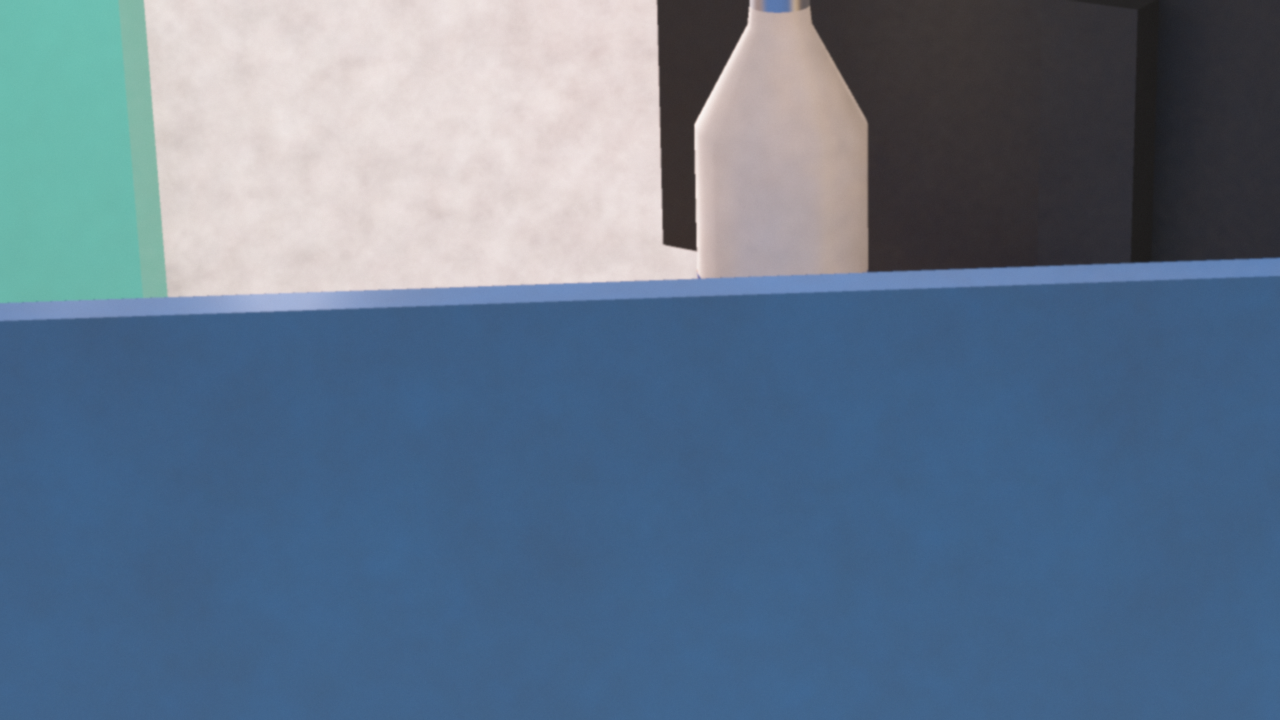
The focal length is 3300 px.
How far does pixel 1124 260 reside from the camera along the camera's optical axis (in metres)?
1.744

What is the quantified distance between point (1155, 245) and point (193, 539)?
0.693m

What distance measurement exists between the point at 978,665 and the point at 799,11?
0.479 meters

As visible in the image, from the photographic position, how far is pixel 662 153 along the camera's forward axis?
1.930 m

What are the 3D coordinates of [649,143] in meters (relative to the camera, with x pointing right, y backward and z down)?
(0.013, -4.388, -0.288)

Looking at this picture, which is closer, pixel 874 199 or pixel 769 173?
pixel 769 173

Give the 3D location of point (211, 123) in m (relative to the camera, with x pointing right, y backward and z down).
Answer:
(-0.556, -4.286, -0.307)

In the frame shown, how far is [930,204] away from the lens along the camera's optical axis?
6.019ft

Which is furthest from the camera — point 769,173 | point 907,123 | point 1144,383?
point 907,123

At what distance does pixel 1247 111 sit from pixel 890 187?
0.739 feet

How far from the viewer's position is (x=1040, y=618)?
1.268 metres

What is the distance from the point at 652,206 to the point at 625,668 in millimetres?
3166

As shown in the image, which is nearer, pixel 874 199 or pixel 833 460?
pixel 833 460

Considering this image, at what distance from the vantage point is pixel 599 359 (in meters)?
1.225

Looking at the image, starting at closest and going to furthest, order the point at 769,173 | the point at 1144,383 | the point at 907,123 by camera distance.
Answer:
the point at 1144,383
the point at 769,173
the point at 907,123

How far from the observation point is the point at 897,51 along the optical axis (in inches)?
71.51

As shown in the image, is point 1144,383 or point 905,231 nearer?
point 1144,383

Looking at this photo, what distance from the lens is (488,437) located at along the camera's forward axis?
4.049 feet

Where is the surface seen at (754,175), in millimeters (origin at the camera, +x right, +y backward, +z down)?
(57, -1650, -92)

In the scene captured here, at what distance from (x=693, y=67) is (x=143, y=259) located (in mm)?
1889

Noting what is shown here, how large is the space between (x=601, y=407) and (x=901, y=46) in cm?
63.3

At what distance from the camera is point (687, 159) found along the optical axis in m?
1.921

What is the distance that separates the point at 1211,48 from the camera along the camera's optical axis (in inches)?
67.21
